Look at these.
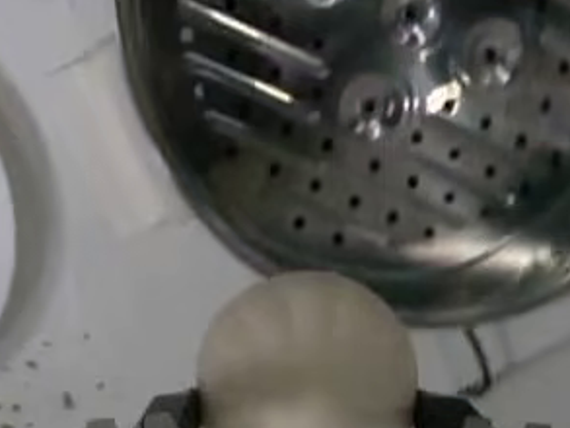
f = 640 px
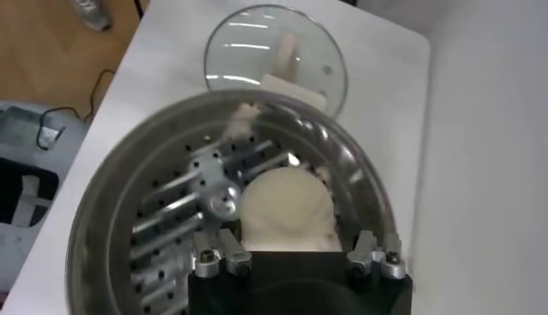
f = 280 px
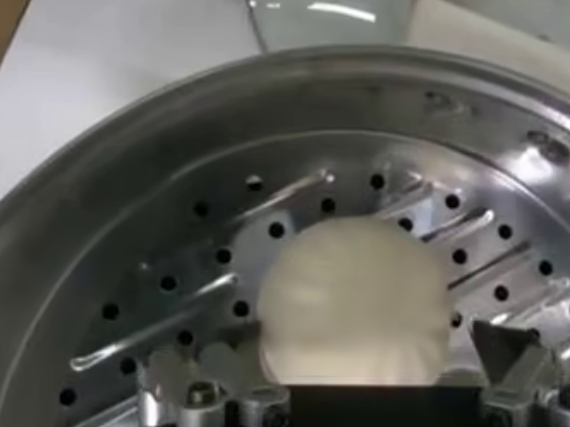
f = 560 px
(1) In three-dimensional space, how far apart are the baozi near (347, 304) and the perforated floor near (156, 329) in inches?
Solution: The estimated distance from the perforated floor near (156, 329) to the baozi near (347, 304) is 3.5 inches.
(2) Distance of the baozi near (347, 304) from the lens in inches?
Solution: Measured from the camera, the baozi near (347, 304) is 8.7 inches away.
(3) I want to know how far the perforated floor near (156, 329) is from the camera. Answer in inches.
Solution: By my estimate, the perforated floor near (156, 329) is 10.0 inches from the camera.
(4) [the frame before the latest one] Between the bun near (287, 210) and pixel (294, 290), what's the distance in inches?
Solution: The estimated distance from pixel (294, 290) to the bun near (287, 210) is 3.4 inches.
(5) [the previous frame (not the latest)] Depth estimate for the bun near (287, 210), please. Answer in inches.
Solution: The bun near (287, 210) lies at roughly 8.6 inches from the camera.
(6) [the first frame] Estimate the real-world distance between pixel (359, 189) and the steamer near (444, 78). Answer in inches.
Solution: The direct distance between pixel (359, 189) and the steamer near (444, 78) works out to 3.0 inches.
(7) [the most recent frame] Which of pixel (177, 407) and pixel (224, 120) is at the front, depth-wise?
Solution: Looking at pixel (177, 407) and pixel (224, 120), what sits nearer the lens is pixel (177, 407).
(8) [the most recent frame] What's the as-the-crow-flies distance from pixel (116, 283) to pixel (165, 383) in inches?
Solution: As the crow flies, pixel (116, 283) to pixel (165, 383) is 3.4 inches.
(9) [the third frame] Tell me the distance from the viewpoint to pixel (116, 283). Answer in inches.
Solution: The distance from the camera to pixel (116, 283) comes out to 9.3 inches.
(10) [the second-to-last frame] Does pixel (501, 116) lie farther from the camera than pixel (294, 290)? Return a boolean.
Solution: True
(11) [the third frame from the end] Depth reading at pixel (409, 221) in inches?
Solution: From the lens, pixel (409, 221) is about 14.2 inches away.
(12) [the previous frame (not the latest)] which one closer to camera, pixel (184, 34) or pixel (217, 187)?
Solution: In the depth comparison of pixel (184, 34) and pixel (217, 187), the closer one is pixel (217, 187).
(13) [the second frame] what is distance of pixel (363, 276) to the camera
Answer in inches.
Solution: The distance from the camera to pixel (363, 276) is 5.7 inches.
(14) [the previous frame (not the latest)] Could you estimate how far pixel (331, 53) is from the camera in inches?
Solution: The range from the camera to pixel (331, 53) is 23.0 inches.
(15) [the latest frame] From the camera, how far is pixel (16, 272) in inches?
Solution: In camera coordinates, pixel (16, 272) has a depth of 7.7 inches.
